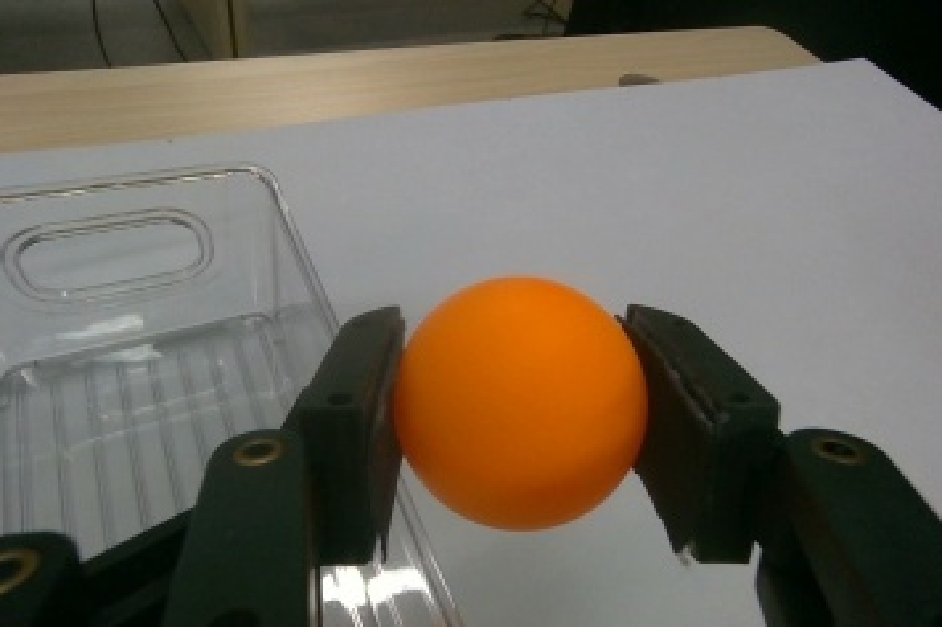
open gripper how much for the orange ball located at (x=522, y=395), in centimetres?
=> 3.3 centimetres
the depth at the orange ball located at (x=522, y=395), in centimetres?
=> 6.8 centimetres
